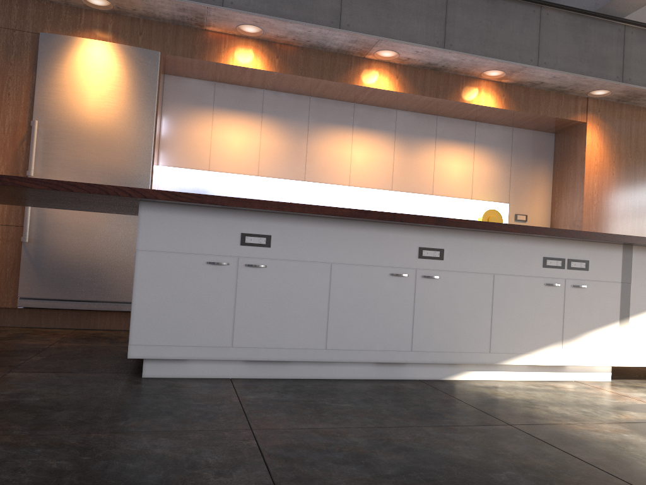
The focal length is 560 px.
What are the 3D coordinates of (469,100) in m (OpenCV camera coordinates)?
(1.27, -1.59, 5.77)

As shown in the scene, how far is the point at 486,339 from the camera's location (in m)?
3.40

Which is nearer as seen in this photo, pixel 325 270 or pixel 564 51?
pixel 325 270

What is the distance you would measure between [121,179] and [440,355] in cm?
311

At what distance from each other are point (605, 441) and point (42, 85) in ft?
15.7

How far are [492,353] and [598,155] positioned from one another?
3.77 m

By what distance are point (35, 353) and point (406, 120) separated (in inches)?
169

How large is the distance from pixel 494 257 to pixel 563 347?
0.75 m

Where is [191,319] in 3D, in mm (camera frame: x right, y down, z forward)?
(-811, 337, 2920)

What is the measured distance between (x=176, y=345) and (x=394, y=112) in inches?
159

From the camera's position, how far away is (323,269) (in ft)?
10.2

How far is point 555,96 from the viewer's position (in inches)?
239

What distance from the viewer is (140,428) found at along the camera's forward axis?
6.62 feet

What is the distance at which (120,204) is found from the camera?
311 centimetres

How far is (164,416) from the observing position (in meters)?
2.19

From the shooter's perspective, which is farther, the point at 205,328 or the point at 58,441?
the point at 205,328

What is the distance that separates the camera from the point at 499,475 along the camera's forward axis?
1.76 meters

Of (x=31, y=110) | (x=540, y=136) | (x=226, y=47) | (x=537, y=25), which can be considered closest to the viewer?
(x=31, y=110)

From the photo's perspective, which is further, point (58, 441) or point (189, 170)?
point (189, 170)

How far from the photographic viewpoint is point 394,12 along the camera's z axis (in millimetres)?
5013

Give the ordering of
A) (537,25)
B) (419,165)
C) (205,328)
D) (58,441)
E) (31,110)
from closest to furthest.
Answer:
(58,441) < (205,328) < (31,110) < (537,25) < (419,165)

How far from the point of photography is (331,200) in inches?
242

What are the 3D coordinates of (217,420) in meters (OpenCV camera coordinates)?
(-0.51, 0.65, 2.19)
